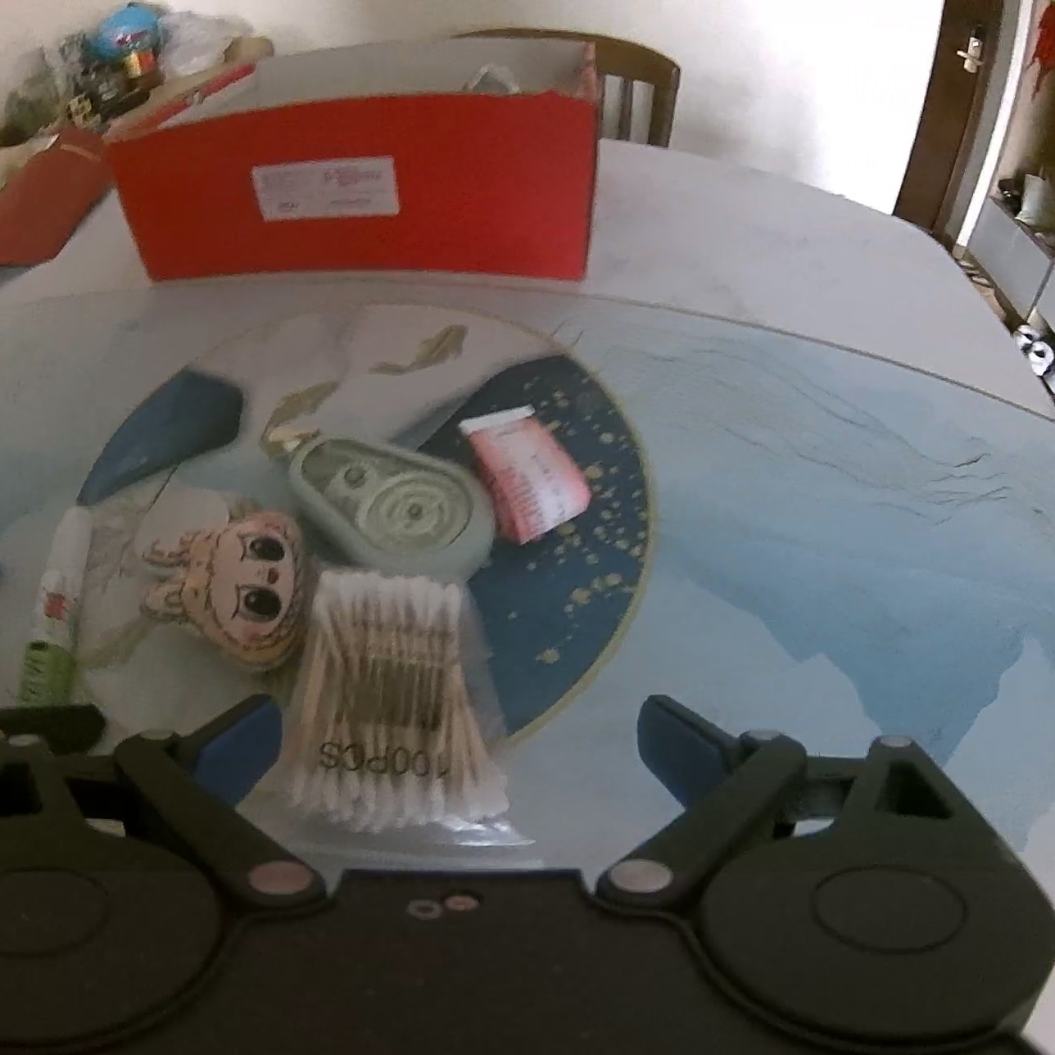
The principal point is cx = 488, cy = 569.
What is the position of the tape roller in centimetres, measured from the camera along the axes x right, y down, z forward?
Answer:
(-2.5, -2.1, 20.5)
Give the position of the swab pack in the camera frame (x right, y down, z forward), in centimetres.
Answer:
(-1.8, 3.4, 15.9)
Relative to the camera, what is the 3D location of the doll? Give three values in centimetres along the axes x right, y down, z forward.
Answer:
(-6.6, 0.6, 17.4)
position of the pink packet wrt camera, x right, y down, z forward, units centimetres?
Answer:
(2.1, -2.7, 19.6)
